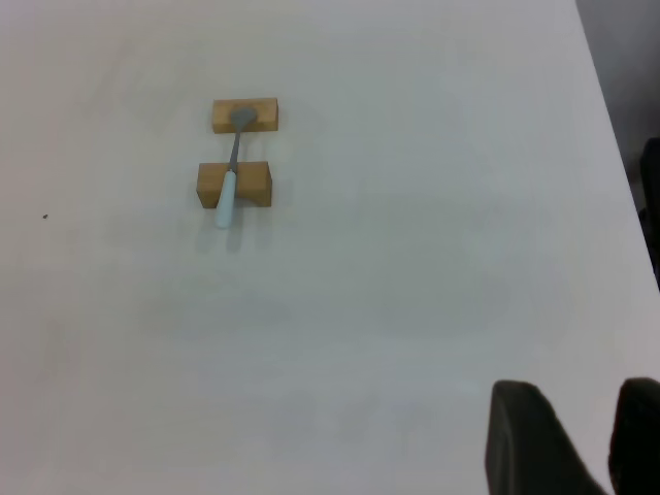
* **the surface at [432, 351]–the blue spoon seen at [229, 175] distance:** 220 mm.
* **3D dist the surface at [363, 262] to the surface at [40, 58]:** 408 mm.
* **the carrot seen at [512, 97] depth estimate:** No carrot in view.
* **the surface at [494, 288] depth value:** 512 mm.
